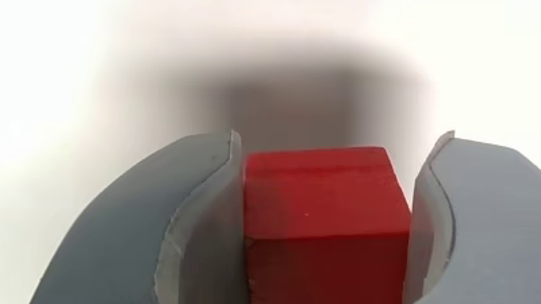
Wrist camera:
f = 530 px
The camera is 18.3 centimetres above the work surface.
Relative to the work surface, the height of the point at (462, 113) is 0.0 centimetres.
